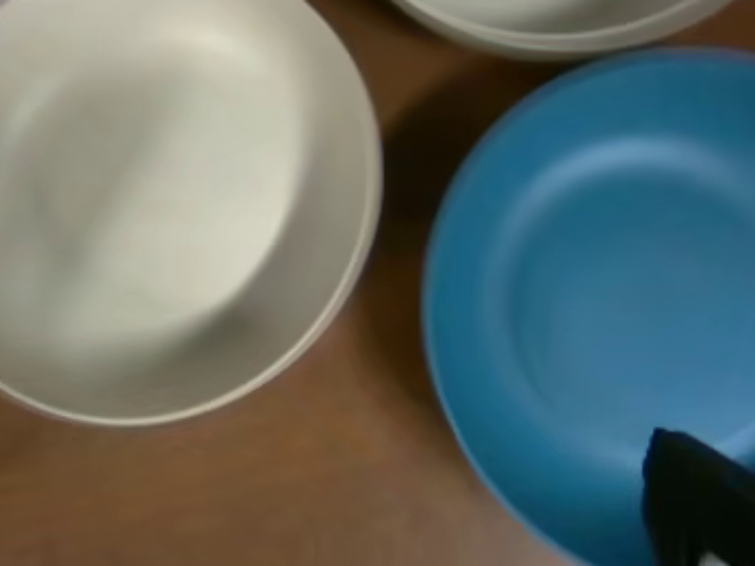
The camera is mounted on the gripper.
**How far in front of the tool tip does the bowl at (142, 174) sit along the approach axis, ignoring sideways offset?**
0.246 meters more.

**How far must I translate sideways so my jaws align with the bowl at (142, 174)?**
I'd say 0.065 meters left.

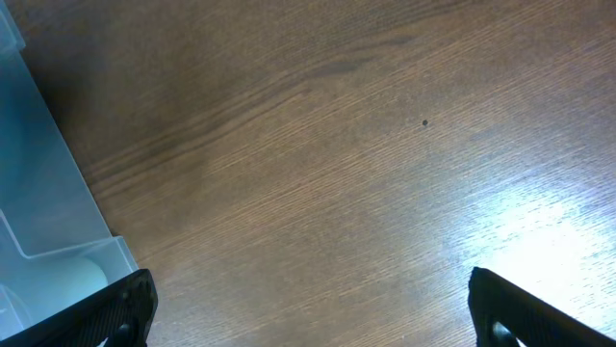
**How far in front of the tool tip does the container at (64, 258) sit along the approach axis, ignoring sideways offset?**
0.132 meters more.

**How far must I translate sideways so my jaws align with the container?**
I'd say 0.202 meters left.

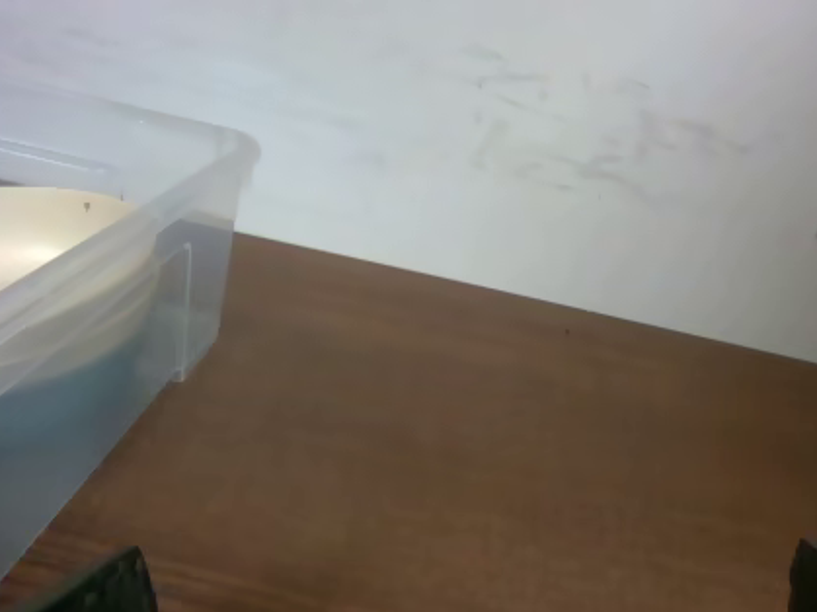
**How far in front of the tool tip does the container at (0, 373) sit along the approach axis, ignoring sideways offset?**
0.117 meters more.

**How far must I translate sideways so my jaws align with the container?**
I'd say 0.155 meters left.

